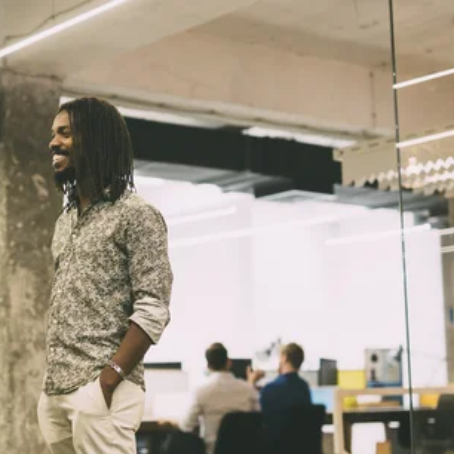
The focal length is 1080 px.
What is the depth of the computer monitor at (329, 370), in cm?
996.9
